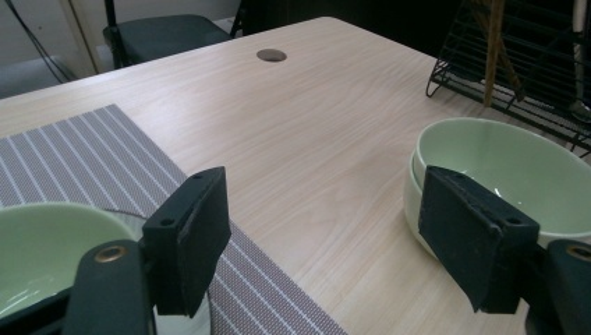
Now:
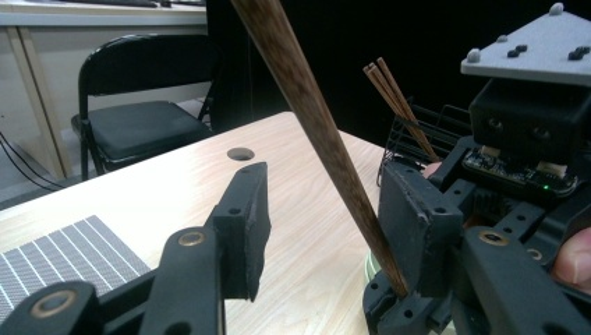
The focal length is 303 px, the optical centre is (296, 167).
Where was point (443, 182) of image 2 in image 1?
moved
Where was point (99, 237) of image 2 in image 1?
[118, 125]
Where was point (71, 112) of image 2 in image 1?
[103, 24]
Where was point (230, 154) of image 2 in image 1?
[260, 55]
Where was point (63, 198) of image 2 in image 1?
[83, 87]
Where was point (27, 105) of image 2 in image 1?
[61, 16]
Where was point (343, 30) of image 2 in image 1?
out of view
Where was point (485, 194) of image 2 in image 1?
moved
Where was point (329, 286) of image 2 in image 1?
[362, 190]
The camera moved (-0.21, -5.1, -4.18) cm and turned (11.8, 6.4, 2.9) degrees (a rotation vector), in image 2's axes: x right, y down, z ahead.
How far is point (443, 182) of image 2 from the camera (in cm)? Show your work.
Same point in image 1: it moved, so can't triangulate
Estimated depth ≈ 16.0 cm
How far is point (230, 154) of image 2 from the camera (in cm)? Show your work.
Same point in image 1: (260, 55)
Lens distortion: small
Corrected for the turn = (260, 55) rotated by (-11.8, -6.4, -2.9) degrees = (224, 123)
Parallax in y = 123 − 154 = -31 px
Pixels from centre = 123 − 167 = -44 px
Depth = (focal length × move down − pixels from centre × move ahead) / parallax = (303 × (-5.1) − (-44) × (-4.18)) / (-31) = (-1545.3 − 183.92) / (-31) = -1729.22 / (-31) = 55.8 cm
